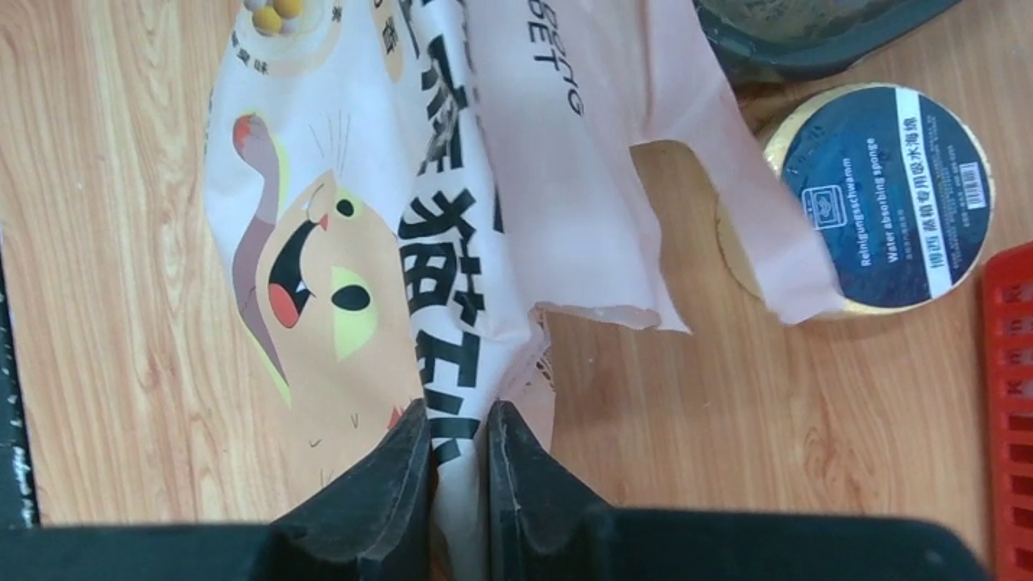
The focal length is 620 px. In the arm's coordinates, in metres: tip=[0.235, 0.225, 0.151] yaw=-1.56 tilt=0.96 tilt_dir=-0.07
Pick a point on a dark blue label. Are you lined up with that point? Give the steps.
Dark blue label: at (884, 174)
Going straight down, the gripper lands at: (434, 418)
Gap right in the picture ≈ 0.198 m
Gap up in the picture ≈ 0.097 m
Picture right, in the arm's axes = (cos(yaw), sin(yaw)) = (cos(-1.56), sin(-1.56)) = (0.011, -1.000)
Picture up, in the arm's axes = (-sin(yaw), cos(yaw)) = (1.000, 0.011)
Move = gap right × picture right + gap up × picture up = 0.198 × (0.011, -1.000) + 0.097 × (1.000, 0.011) = (0.099, -0.197) m
Goal = tip + move = (0.235, 0.225) + (0.099, -0.197) = (0.334, 0.028) m
Distance to move = √(0.099² + (-0.197)²) = 0.220 m
Lined up (within 0.02 m)? 0.220 ≥ 0.02, so no
